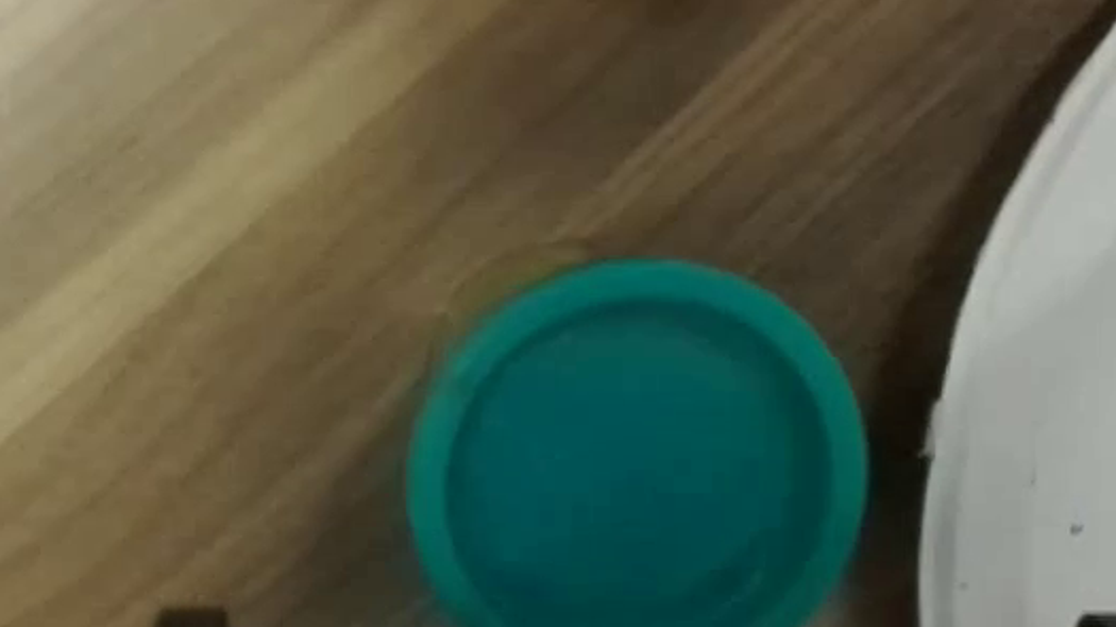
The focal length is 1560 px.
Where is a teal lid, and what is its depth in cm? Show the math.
Position in the image: (638, 455)
Edge pixels: (407, 480), (866, 480)
Size in the image = 866 − 407 = 459 px
Actual size ≈ 5.0 cm
Distance = focal length × actual size ÷ size in the image = 1560 × 5.0 ÷ 459 = 17.0 cm
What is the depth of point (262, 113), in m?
0.211
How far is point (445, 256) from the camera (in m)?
0.217
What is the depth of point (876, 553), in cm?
23.1
